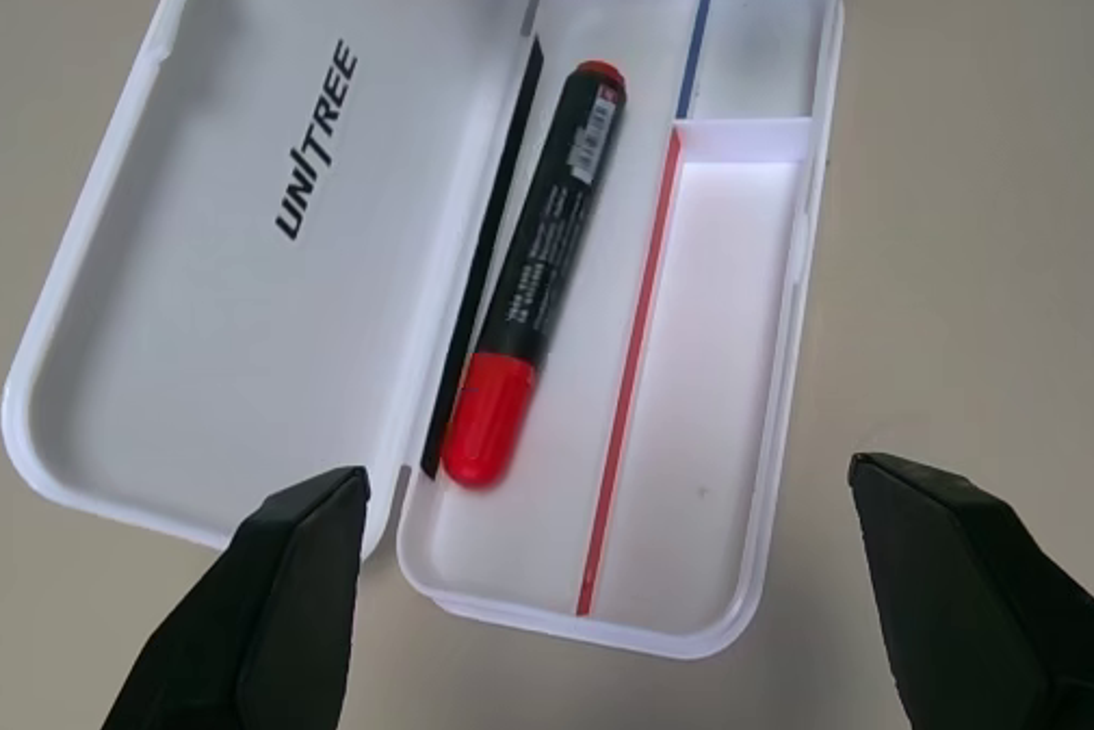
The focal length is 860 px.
- nearer the camera, the lid or the red marker: the lid
- the case z distance from camera: 0.19m
